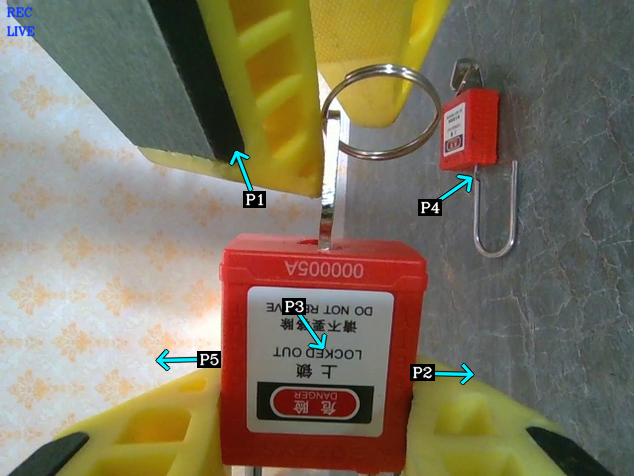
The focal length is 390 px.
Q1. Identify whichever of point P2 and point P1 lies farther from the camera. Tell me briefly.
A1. That would be point P2.

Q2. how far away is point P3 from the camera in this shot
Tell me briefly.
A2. Maybe 7.2 centimetres.

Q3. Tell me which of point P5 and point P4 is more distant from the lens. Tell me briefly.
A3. Point P5 lies farther out.

